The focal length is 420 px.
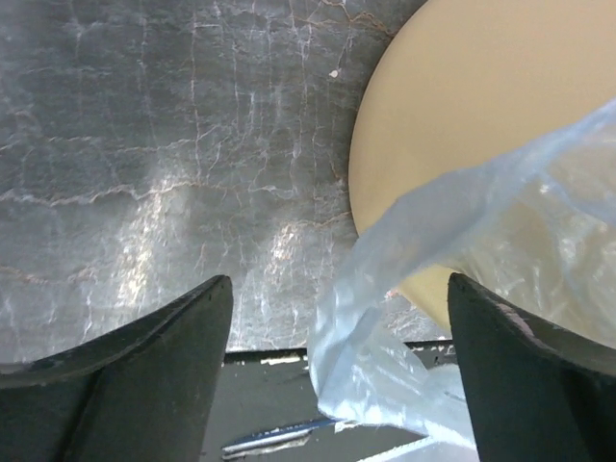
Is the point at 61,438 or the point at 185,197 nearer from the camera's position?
the point at 61,438

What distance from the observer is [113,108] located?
0.16 m

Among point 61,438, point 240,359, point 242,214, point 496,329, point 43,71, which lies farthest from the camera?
point 240,359

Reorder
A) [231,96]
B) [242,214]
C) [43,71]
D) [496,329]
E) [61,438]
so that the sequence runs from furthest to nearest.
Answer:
[242,214]
[231,96]
[43,71]
[496,329]
[61,438]

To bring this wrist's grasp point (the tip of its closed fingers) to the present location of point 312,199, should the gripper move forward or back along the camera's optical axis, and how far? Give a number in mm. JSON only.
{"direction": "forward", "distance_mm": 79}

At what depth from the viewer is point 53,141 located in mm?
155

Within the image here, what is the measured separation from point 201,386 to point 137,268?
88 mm

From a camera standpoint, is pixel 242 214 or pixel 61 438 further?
pixel 242 214

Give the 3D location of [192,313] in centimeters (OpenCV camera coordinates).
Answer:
(-3.0, 2.2, 11.3)

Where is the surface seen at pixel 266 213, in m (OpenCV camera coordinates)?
(-0.021, -0.009, 0.215)

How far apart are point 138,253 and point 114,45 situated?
0.273 feet

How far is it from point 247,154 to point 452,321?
0.12 meters

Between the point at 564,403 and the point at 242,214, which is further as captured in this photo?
the point at 242,214

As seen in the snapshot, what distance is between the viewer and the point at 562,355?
0.239 feet

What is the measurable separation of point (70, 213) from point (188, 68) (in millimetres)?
72

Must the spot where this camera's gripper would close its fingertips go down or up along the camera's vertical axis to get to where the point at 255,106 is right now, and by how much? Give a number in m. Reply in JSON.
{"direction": "up", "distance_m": 0.075}

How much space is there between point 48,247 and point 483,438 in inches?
6.54

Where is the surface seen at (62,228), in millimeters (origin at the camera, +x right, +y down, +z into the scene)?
(-94, -1, 167)

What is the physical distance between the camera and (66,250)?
0.562ft

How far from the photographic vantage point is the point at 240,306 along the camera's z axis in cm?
22.9

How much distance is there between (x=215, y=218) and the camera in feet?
0.66

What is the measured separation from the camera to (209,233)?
0.20 meters

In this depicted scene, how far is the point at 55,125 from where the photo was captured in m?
0.15

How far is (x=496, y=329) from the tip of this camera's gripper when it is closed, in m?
0.06

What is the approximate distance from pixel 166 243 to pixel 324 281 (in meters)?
0.10

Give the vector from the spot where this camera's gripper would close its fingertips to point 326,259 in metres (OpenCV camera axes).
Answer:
(0.001, -0.002, 0.102)

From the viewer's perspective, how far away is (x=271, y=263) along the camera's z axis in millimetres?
230
